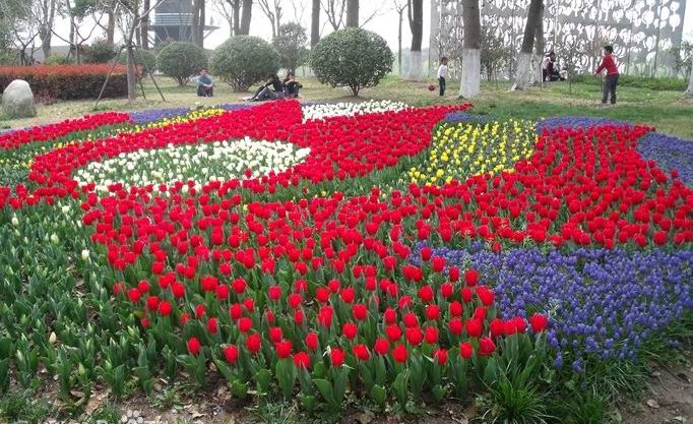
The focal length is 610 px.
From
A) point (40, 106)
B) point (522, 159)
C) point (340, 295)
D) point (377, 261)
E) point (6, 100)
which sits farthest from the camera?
point (40, 106)

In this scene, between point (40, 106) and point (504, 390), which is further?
point (40, 106)

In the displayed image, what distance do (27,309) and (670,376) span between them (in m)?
3.93

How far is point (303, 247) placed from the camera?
469 centimetres

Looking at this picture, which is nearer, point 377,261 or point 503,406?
point 503,406

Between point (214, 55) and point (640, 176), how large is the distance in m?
20.6

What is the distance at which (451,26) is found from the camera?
3031 centimetres

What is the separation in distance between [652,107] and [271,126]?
1026 cm

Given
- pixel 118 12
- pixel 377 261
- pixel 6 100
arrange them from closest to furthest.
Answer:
1. pixel 377 261
2. pixel 6 100
3. pixel 118 12

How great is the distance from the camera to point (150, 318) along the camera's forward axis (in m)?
3.66

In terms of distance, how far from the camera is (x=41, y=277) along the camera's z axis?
14.1 feet

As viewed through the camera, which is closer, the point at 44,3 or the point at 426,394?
the point at 426,394

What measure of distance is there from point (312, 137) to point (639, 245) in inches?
254

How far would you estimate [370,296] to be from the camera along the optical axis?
379 centimetres

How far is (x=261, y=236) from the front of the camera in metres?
4.31

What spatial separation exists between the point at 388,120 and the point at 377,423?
899 cm

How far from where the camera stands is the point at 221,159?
8625mm

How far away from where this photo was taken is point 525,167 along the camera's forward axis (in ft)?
23.2

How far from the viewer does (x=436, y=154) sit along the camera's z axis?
28.8 ft

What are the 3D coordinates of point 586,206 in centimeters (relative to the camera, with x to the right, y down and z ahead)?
(216, -5, 552)

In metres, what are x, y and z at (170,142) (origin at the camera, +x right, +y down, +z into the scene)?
(-2.84, -1.11, 9.87)

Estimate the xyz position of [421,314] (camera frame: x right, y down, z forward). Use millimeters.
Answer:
(464, 638, 3805)

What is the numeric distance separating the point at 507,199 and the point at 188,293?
3.13m
